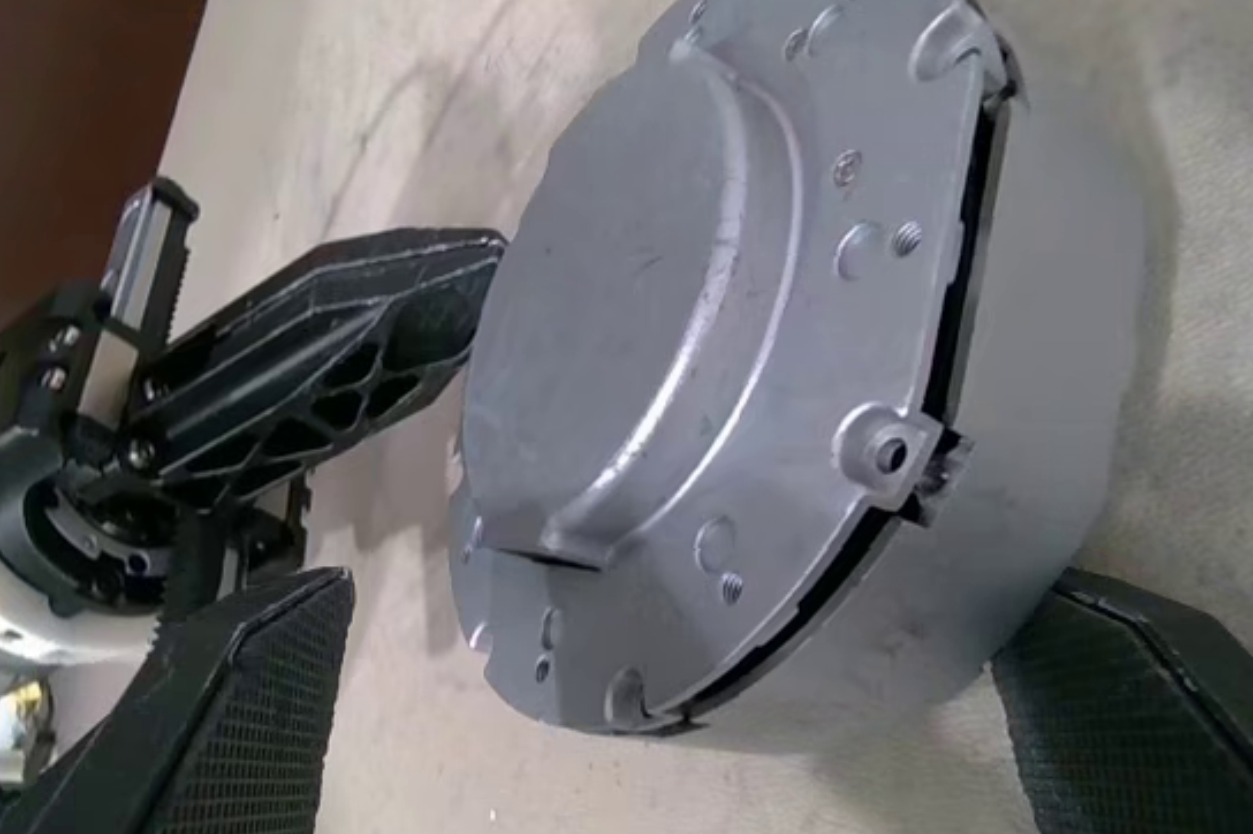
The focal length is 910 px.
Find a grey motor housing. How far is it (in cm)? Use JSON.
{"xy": [805, 351], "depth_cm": 8.0}
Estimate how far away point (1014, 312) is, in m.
0.07
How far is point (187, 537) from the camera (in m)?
0.17
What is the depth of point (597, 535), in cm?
9.9
